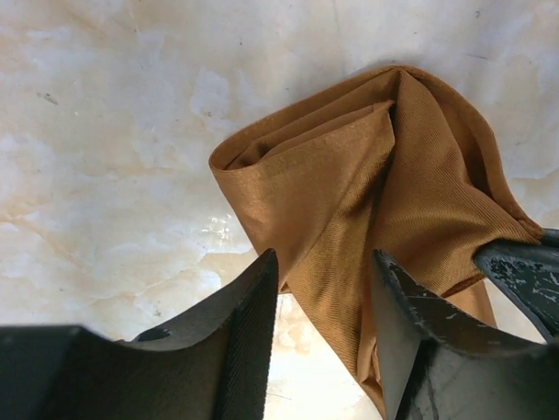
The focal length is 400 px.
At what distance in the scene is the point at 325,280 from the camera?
0.582 feet

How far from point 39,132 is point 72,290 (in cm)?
6.8

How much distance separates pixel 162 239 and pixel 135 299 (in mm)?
33

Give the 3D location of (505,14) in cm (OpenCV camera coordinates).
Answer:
(9.0, -7.8, 14.7)

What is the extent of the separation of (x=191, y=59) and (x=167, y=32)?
0.011 m

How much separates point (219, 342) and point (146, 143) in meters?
0.106

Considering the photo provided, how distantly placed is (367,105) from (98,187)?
0.109 meters

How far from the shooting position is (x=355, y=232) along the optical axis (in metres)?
0.168

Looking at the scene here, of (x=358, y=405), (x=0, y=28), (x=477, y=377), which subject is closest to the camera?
(x=477, y=377)

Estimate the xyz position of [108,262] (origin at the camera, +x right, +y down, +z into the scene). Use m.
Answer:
(-0.071, 0.022, 0.175)

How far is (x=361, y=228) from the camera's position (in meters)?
0.167

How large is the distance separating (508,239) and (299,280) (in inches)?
3.42

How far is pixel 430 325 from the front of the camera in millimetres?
76

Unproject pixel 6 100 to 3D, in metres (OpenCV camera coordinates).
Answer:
(-0.092, -0.037, 0.145)

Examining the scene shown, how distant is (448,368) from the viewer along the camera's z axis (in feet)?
0.167

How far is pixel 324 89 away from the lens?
15.3cm

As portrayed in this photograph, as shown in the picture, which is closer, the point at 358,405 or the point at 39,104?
the point at 39,104

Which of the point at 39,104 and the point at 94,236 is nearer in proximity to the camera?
the point at 39,104

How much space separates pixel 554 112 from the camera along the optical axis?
0.168 metres

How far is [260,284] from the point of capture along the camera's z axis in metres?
0.108

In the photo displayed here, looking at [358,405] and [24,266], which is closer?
[24,266]

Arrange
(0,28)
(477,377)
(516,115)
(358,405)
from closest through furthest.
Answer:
(477,377) → (0,28) → (516,115) → (358,405)

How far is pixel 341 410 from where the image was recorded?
0.234 meters
